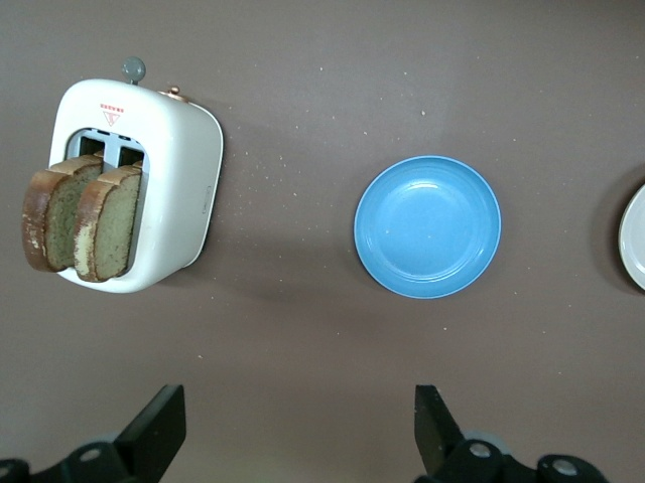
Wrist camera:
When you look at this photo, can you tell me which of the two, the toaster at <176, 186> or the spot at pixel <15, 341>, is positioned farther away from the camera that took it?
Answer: spot at pixel <15, 341>
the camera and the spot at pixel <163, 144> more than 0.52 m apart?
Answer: No
